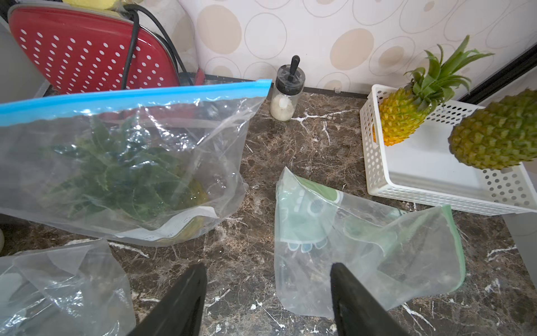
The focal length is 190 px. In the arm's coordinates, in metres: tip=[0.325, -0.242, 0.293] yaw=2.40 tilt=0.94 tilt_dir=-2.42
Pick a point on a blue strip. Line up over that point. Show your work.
Blue strip: at (94, 103)
Where the gripper would land: (243, 269)
Offset right in the picture ≈ -0.104 m
Offset up in the picture ≈ 0.084 m
Picture right, in the arm's axes = (cos(yaw), sin(yaw)) = (cos(2.40), sin(2.40)) = (-0.737, 0.675)
Picture up, in the arm's axes = (-sin(yaw), cos(yaw)) = (-0.675, -0.737)
Move = offset right · picture right + offset up · picture up = -0.104 · (-0.737, 0.675) + 0.084 · (-0.675, -0.737) = (0.020, -0.132) m
Target = tip + move = (0.325, -0.242) + (0.020, -0.132) = (0.345, -0.374) m
Distance to move = √(0.020² + (-0.132)²) = 0.134 m
Lined up already (within 0.02 m)? 0.134 ≥ 0.02, so no
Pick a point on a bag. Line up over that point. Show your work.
Bag: at (120, 165)
Where the gripper would land: (243, 269)
Offset right in the picture ≈ -0.103 m
Offset up in the picture ≈ 0.065 m
Picture right, in the arm's axes = (cos(yaw), sin(yaw)) = (cos(2.40), sin(2.40)) = (-0.737, 0.675)
Picture up, in the arm's axes = (-sin(yaw), cos(yaw)) = (-0.675, -0.737)
Move = offset right · picture right + offset up · picture up = -0.103 · (-0.737, 0.675) + 0.065 · (-0.675, -0.737) = (0.032, -0.117) m
Target = tip + move = (0.325, -0.242) + (0.032, -0.117) = (0.357, -0.359) m
Distance to move = √(0.032² + (-0.117)²) = 0.121 m
Lined up already (within 0.02 m)? 0.121 ≥ 0.02, so no
